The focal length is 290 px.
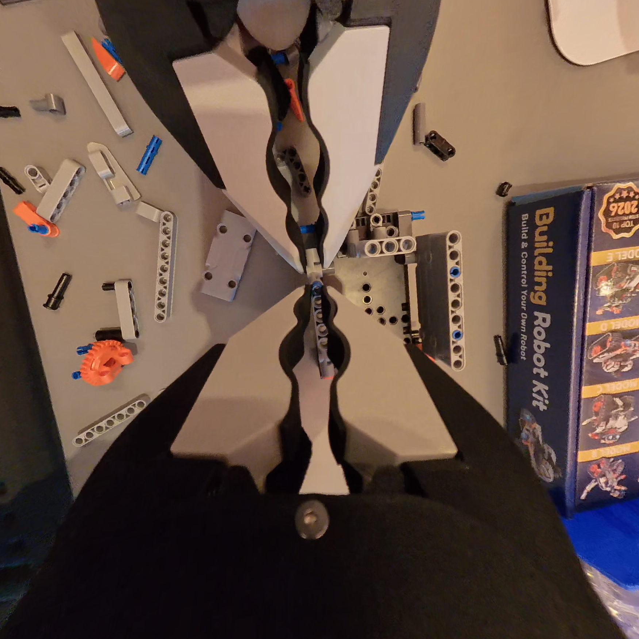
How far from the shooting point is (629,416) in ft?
0.659

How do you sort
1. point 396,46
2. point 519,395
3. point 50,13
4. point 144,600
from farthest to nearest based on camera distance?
point 519,395
point 50,13
point 396,46
point 144,600

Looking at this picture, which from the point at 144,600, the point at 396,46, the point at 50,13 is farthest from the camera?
the point at 50,13

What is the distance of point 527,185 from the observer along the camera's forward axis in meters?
0.223

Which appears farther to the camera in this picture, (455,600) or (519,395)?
(519,395)

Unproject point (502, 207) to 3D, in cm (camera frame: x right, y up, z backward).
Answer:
(13.8, 8.4, -22.3)

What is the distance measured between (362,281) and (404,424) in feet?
0.430

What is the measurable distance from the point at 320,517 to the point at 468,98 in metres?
0.264

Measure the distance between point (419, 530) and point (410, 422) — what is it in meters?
0.025

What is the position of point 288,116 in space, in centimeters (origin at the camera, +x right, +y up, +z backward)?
(-2.0, 13.3, -19.1)

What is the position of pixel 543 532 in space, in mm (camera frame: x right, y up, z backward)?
(39, -37, -53)

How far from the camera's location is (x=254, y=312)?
0.211 meters

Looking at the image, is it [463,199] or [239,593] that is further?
[463,199]

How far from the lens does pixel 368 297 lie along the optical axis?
19.5cm

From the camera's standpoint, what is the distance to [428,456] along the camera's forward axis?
0.064m

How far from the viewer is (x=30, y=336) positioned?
0.617ft

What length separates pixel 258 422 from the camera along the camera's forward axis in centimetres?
7.0

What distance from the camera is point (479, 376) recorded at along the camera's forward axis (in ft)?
0.812

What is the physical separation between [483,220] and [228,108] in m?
0.200

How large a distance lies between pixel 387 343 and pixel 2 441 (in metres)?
0.247

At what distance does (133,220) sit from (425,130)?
0.203 m

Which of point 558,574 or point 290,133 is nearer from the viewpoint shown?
point 558,574

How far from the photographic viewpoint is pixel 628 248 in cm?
17.6
